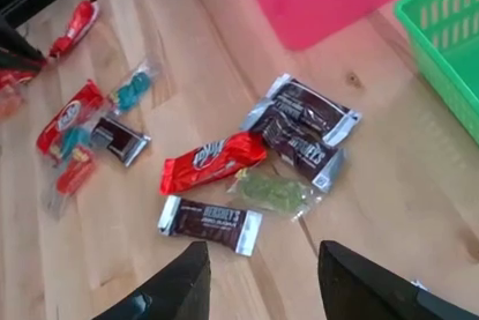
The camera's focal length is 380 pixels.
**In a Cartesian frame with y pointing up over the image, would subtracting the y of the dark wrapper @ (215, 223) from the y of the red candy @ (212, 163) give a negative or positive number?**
positive

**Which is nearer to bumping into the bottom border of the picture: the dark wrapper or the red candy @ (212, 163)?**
the dark wrapper

